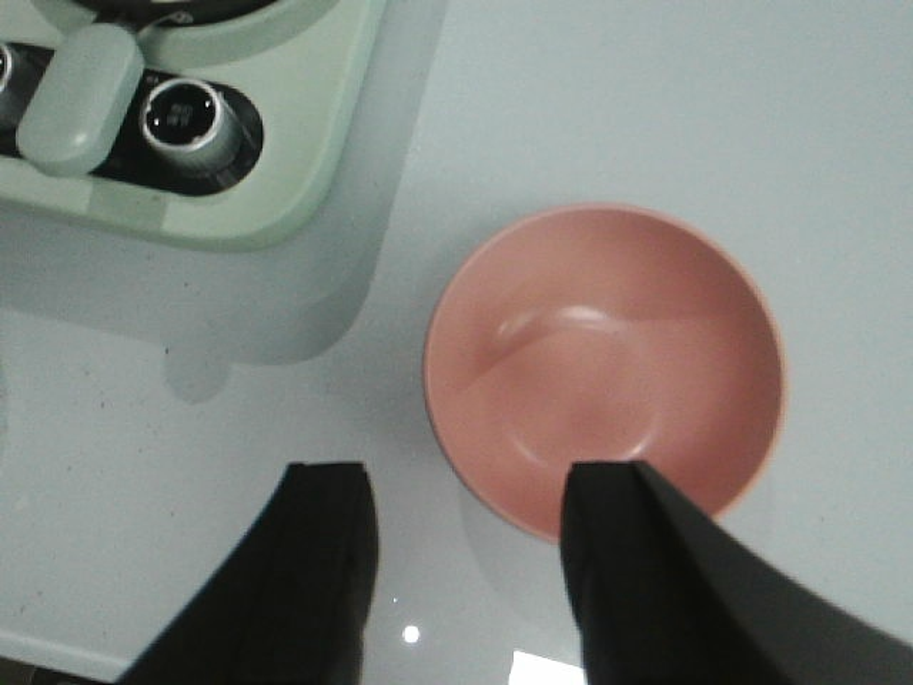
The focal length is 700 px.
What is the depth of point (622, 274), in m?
0.29
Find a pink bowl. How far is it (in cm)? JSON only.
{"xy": [597, 334], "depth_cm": 29.9}
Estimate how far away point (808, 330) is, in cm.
31.9
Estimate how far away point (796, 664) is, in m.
0.06
